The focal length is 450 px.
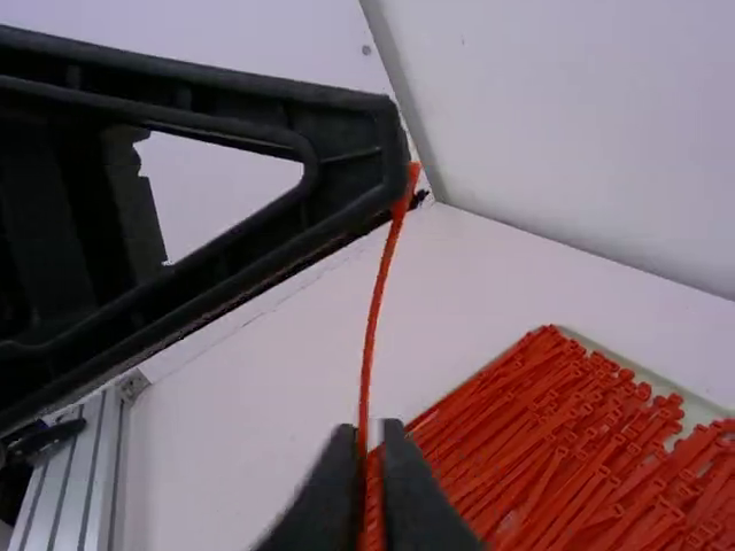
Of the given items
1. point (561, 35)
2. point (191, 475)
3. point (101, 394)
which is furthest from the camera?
point (101, 394)

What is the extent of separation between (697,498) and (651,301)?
0.736 feet

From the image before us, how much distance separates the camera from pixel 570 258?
0.586 m

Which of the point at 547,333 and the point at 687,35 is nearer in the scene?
the point at 687,35

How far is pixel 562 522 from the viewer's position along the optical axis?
330 mm

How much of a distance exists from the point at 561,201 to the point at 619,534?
0.425 meters

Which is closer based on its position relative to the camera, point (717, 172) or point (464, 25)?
point (717, 172)

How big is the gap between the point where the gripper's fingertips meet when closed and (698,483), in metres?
0.341

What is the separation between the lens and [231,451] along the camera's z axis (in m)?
0.540

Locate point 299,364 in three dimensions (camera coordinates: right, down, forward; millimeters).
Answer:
(-98, 117, 631)

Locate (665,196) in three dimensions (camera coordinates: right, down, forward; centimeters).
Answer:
(31.0, -8.8, 46.6)

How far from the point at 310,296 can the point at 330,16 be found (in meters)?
0.446

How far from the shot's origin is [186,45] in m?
0.622

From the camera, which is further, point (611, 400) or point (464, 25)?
point (464, 25)

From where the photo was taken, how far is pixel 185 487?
524mm

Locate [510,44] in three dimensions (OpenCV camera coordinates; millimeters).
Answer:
(171, -286, 541)

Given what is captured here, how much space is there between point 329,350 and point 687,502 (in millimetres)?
425

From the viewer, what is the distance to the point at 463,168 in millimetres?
781

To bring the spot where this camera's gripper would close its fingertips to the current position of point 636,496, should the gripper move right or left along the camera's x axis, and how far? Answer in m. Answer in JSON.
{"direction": "right", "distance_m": 0.194}

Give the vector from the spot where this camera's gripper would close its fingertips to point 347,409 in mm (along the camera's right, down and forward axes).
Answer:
(-26, 114, 428)

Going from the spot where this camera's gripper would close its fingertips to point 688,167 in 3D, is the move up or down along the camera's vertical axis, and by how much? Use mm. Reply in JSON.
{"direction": "up", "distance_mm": 144}

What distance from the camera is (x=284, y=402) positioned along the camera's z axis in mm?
576

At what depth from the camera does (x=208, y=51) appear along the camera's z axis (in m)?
0.636

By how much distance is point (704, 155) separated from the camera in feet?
1.340

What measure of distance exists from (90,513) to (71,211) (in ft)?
1.808

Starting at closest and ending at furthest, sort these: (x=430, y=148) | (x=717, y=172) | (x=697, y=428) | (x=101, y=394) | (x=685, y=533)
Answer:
(x=685, y=533)
(x=697, y=428)
(x=717, y=172)
(x=101, y=394)
(x=430, y=148)

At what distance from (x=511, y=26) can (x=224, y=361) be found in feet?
2.013
